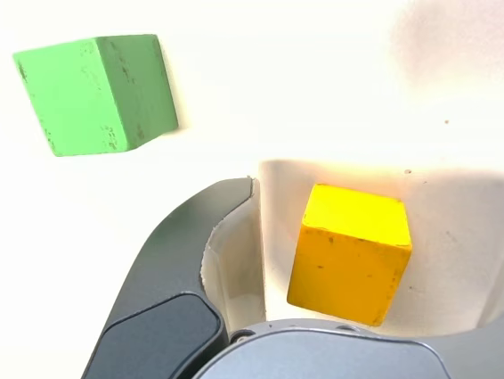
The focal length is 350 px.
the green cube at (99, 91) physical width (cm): 5.5
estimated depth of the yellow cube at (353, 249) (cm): 11.7
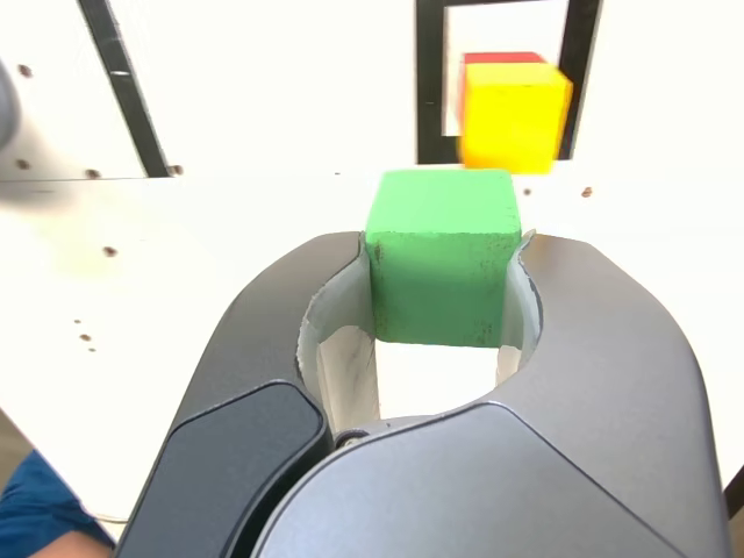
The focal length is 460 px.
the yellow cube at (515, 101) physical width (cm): 4.4
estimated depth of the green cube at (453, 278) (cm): 11.0
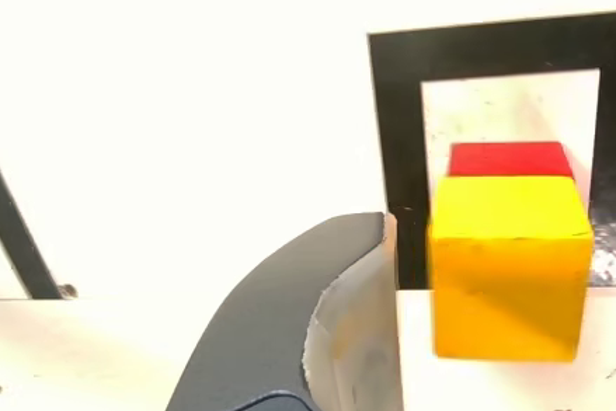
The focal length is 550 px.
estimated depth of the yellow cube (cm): 13.5
